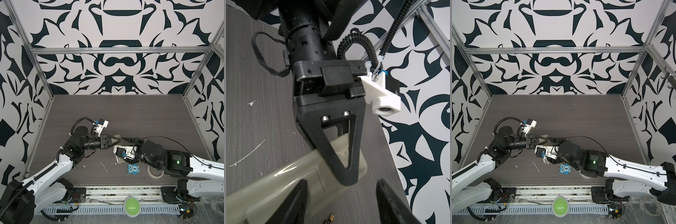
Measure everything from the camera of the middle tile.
**Question:** Should the end effector go left or right so it's aligned with the remote control near x=280, y=186?
**Answer:** Left.

**Question:** Distance of the remote control near x=280, y=186 from the lens? Roughly is fine.
**Answer:** 10 cm.

